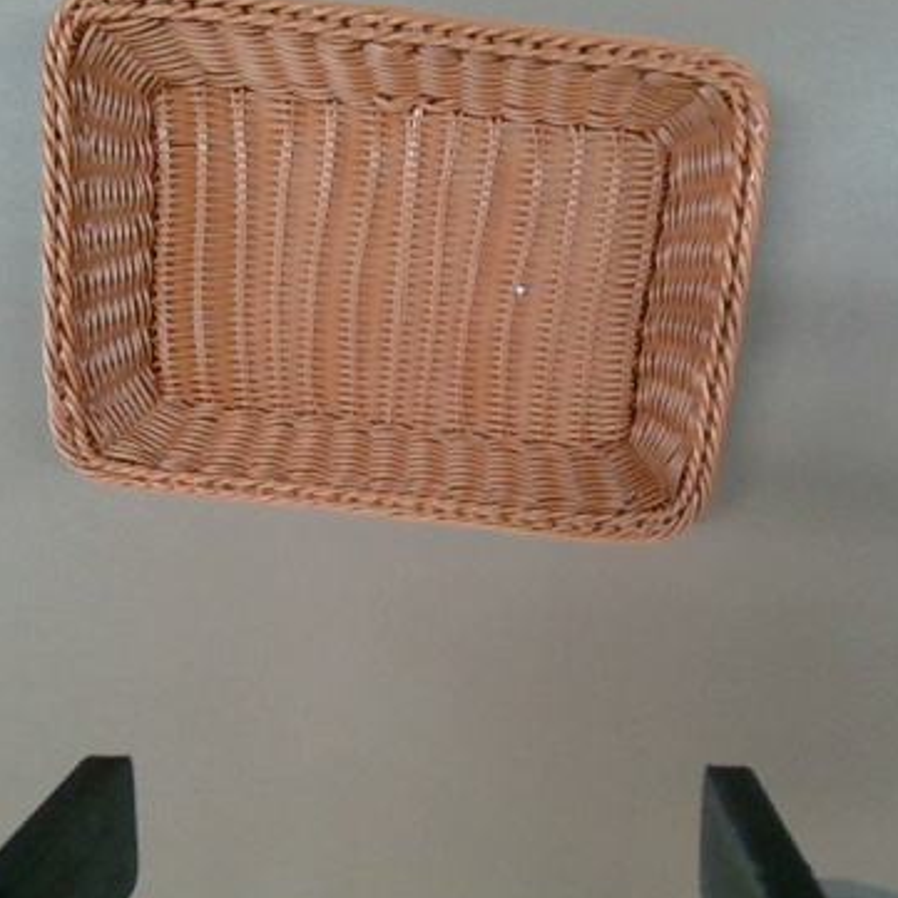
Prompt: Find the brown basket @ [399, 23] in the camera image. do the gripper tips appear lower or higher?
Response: lower

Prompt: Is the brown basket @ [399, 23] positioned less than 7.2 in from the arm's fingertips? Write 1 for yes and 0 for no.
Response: 0

